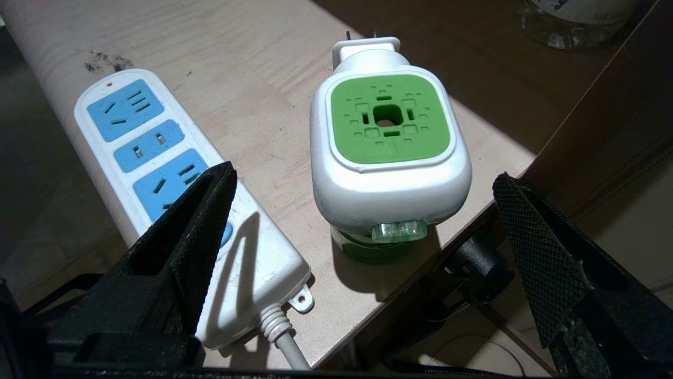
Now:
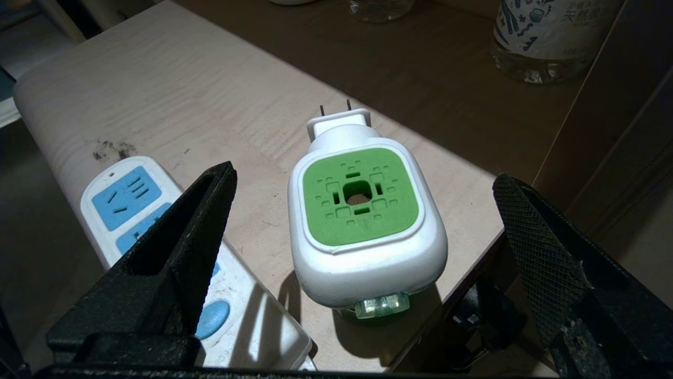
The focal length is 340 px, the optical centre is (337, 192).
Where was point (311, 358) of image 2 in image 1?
[308, 287]
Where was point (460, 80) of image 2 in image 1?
[482, 36]
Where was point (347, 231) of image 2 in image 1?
[376, 151]
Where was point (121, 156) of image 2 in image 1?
[117, 69]
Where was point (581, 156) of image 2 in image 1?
[608, 113]
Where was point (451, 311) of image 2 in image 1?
[443, 262]
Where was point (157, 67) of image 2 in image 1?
out of view
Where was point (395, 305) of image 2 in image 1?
[413, 232]
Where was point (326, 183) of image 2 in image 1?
[355, 103]
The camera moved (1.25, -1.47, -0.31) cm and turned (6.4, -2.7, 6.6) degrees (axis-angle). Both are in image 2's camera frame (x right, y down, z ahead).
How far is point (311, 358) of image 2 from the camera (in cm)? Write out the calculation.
In image 1: (308, 287)
Lens distortion: small
With the camera's turn undone = (308, 287) rotated by (-6.4, 2.7, -6.6) degrees = (337, 331)
Disparity in y = 331 − 358 = -27 px
Pixels from centre = 331 − 192 = 139 px
Depth = (focal length × move down − pixels from centre × move ahead) / disparity = (340 × (-1.47) − 139 × (-0.31)) / (-27) = (-499.8 − (-43.09)) / (-27) = -456.71 / (-27) = 16.9 cm
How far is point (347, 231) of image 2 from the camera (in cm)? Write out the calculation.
In image 1: (376, 151)
Lens distortion: small
With the camera's turn undone = (376, 151) rotated by (-6.4, 2.7, -6.6) degrees = (389, 184)
Disparity in y = 184 − 231 = -47 px
Pixels from centre = 184 − 192 = -8 px
Depth = (focal length × move down − pixels from centre × move ahead) / disparity = (340 × (-1.47) − (-8) × (-0.31)) / (-47) = (-499.8 − 2.48) / (-47) = -502.28 / (-47) = 10.7 cm
